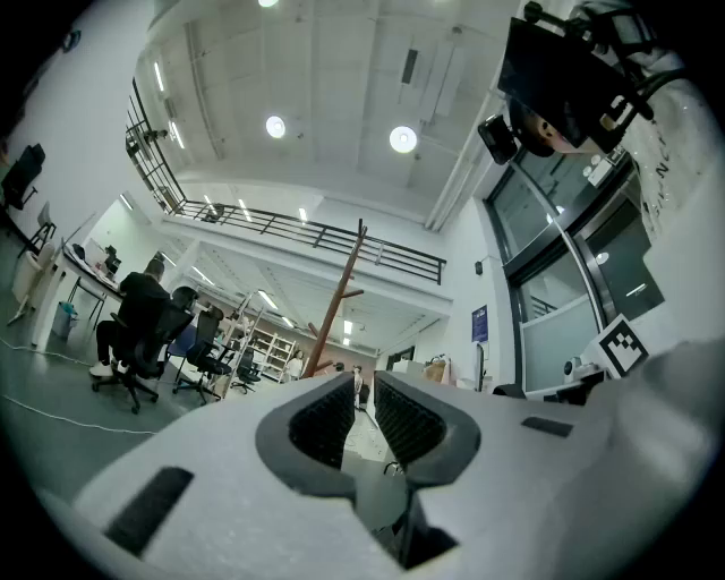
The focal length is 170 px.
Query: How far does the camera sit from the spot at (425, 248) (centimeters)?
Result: 378.4 cm
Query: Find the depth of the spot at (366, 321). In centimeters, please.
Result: 467.8 cm
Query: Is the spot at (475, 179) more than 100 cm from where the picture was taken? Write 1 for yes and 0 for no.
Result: 1
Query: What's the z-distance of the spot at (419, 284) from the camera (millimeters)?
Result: 2937 mm
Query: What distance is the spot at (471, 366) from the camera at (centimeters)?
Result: 128.2 cm
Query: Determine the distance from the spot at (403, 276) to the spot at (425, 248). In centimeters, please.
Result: 130.4 cm
